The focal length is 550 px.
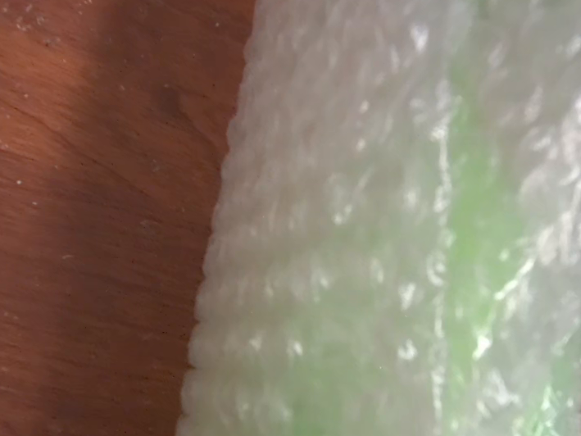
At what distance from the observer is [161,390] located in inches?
6.24

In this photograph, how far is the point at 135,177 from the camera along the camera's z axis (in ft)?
0.540

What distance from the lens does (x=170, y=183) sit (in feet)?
0.543

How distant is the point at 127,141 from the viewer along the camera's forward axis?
0.543ft

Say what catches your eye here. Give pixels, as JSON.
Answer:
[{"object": "lime green wine glass", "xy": [481, 302]}]

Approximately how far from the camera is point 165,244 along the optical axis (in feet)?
0.536

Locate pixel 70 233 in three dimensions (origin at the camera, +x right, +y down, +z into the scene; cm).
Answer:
(-5.9, 0.5, 16.1)

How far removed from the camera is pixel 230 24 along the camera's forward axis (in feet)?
0.567

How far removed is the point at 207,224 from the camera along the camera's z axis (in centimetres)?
16.5

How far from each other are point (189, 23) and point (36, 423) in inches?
4.43

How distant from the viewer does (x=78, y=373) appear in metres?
0.157

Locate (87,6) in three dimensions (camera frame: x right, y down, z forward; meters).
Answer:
(-0.054, -0.053, 0.168)

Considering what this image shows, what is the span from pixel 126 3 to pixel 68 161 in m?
0.045
